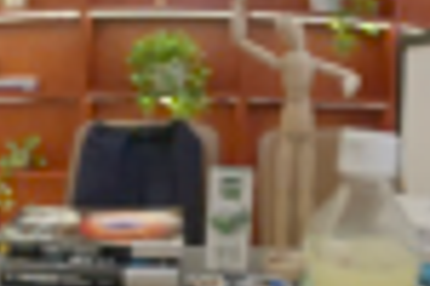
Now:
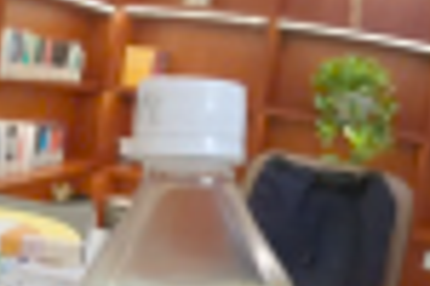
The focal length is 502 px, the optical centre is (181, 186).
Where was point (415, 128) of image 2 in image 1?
[228, 88]
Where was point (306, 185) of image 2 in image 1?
[125, 141]
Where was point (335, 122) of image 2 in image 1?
[152, 94]
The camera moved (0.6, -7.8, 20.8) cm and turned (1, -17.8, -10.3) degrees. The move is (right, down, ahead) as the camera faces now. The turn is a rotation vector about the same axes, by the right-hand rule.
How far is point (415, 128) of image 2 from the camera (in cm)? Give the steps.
Match in image 1: (228, 88)
Lens distortion: too large to triangulate
Depth by eye ≈ 217.5 cm
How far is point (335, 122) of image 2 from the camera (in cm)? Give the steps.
Match in image 1: (152, 94)
Lens distortion: too large to triangulate
Depth by eye ≈ 209.7 cm
